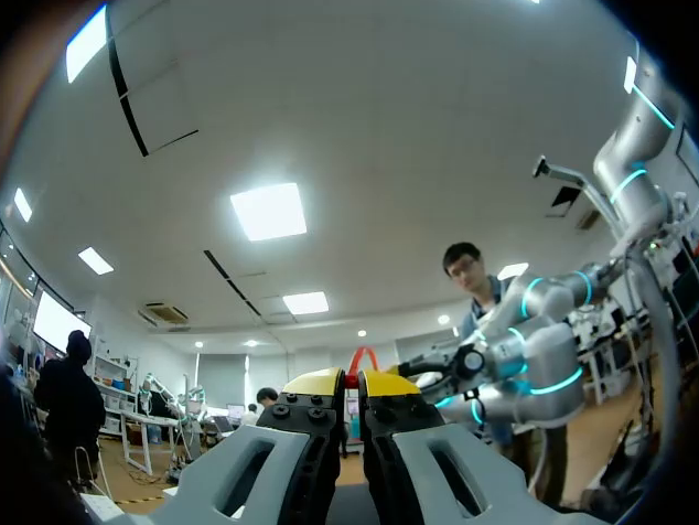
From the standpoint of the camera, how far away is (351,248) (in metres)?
2.573

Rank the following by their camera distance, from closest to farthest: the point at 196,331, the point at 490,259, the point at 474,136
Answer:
the point at 474,136 → the point at 490,259 → the point at 196,331

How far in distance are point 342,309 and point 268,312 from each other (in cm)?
121.3

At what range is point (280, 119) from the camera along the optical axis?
131.7cm

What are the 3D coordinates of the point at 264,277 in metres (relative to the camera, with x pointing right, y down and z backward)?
(-1.060, 0.180, -2.765)

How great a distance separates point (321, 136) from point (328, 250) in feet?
4.314

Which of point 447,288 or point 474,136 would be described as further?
point 447,288

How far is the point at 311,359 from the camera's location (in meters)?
4.917

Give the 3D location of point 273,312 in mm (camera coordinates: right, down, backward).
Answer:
(-1217, 801, -3566)

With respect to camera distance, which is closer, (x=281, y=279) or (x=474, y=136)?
(x=474, y=136)

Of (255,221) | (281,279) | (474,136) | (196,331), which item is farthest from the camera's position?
(196,331)

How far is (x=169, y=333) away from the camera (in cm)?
361.2

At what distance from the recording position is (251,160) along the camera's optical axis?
1.532m

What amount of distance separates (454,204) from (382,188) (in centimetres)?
83.7

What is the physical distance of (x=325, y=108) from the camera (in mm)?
1303

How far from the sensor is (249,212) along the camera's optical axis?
187.0 centimetres

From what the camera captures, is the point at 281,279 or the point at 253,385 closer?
the point at 281,279

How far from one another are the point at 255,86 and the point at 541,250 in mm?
4754

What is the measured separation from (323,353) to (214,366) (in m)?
2.829

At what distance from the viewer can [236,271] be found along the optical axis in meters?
2.586

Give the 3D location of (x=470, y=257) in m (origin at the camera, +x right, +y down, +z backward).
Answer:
(0.498, -0.023, -0.875)

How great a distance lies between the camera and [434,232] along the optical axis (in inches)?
98.94

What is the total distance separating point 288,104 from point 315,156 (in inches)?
18.50
